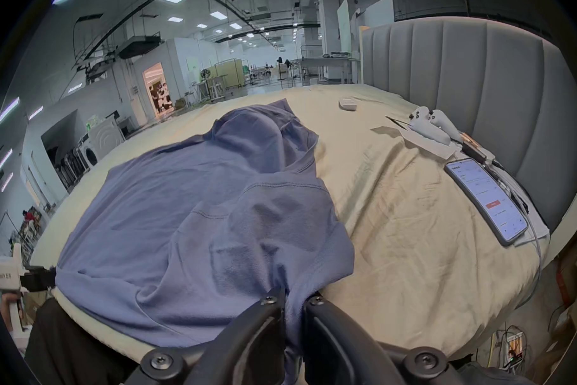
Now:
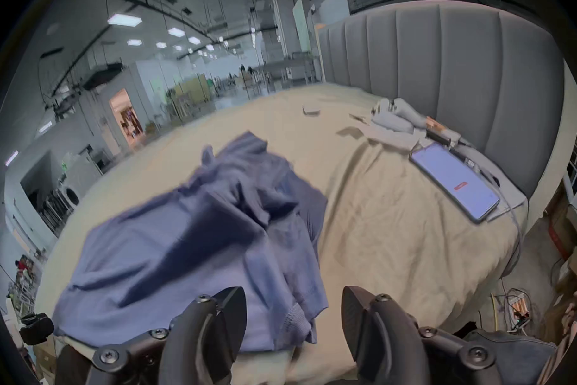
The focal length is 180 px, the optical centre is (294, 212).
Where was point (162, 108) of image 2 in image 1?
[194, 87]
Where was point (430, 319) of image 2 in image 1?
[454, 340]
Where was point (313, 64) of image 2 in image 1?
[351, 67]
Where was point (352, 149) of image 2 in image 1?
[389, 146]
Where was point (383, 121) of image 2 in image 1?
[420, 128]
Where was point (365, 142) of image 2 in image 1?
[401, 142]
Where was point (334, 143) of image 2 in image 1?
[369, 138]
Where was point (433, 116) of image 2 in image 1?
[469, 133]
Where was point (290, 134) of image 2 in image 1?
[324, 123]
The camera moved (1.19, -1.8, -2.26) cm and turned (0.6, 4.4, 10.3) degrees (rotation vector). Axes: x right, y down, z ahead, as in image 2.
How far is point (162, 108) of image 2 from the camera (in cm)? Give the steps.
In image 1: (194, 87)
Lens distortion: too large to triangulate
Estimated depth ≈ 441.9 cm
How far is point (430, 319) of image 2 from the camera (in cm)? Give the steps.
In image 1: (454, 340)
Lens distortion: too large to triangulate
Estimated depth ≈ 10.6 cm
